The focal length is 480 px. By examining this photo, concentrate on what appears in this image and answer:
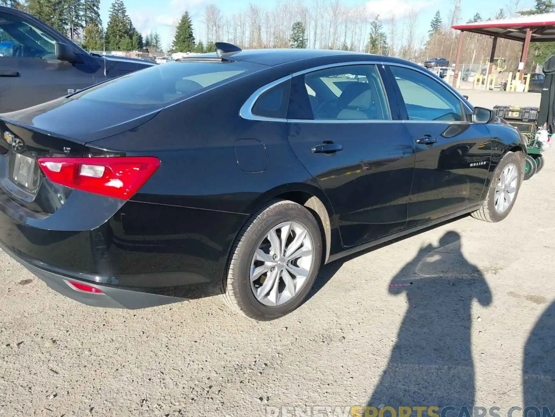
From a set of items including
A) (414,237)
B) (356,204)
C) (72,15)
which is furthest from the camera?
(72,15)

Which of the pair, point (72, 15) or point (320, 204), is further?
point (72, 15)

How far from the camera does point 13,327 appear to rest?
9.36 feet

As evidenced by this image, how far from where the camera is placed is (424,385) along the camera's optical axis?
8.12ft

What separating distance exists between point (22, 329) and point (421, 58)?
66.1 m

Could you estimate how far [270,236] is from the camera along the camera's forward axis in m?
2.83

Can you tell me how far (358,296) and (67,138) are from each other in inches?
84.6

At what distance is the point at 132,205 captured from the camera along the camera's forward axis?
227 centimetres

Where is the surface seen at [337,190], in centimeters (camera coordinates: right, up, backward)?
(39, 12, -313)

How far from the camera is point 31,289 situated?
3303 mm

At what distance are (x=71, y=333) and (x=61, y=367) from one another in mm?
340

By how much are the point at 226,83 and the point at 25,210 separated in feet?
4.34

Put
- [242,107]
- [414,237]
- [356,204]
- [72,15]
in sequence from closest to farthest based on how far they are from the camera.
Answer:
1. [242,107]
2. [356,204]
3. [414,237]
4. [72,15]

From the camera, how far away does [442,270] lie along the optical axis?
152 inches

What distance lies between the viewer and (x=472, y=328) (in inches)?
120

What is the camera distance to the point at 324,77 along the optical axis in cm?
332

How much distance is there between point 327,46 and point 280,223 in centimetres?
6197

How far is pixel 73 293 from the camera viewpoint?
96.8 inches

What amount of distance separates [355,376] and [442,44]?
62.1 meters

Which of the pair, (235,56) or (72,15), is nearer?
(235,56)

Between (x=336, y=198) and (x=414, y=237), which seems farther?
(x=414, y=237)

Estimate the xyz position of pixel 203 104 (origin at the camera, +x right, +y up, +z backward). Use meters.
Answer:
(-0.41, 0.57, -2.65)

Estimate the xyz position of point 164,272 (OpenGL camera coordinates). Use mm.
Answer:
(-586, -330, -2469)
